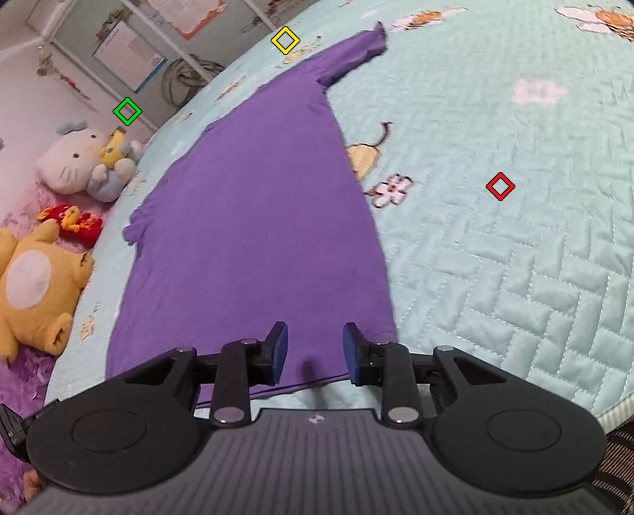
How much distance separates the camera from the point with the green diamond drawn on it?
About 200.2 centimeters

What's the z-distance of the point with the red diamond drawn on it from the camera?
About 15.7 centimeters

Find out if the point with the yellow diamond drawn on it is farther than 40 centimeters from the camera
Yep

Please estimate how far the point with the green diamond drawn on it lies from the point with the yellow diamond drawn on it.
About 208.2 centimeters

